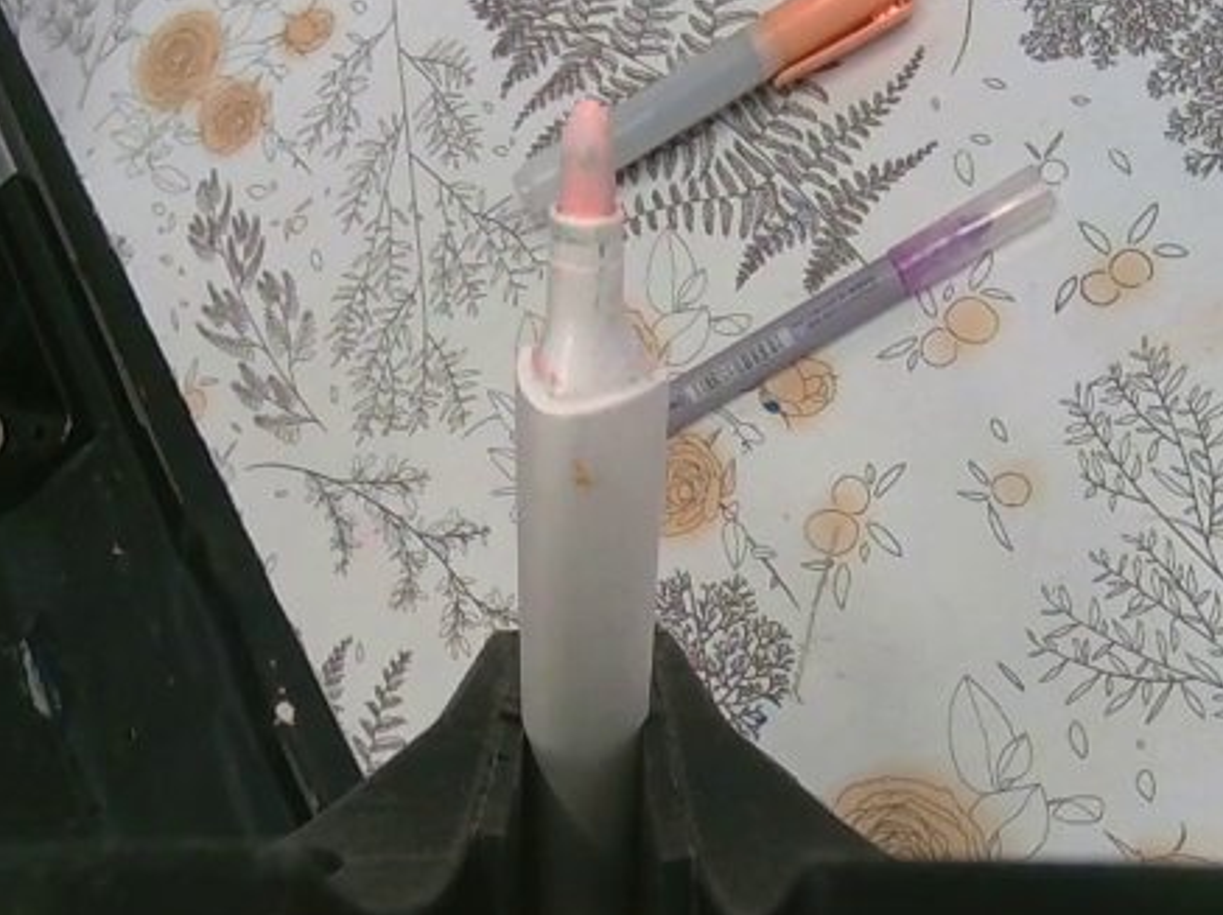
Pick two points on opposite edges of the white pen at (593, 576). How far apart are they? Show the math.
Physical size ≈ 1.2 cm
Edges: (520, 573), (656, 580)
Size in pixels = √((656 − 520)² + (580 − 573)²) = 136 px
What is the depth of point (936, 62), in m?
0.28
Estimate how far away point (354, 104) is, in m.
0.35
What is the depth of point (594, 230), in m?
0.08
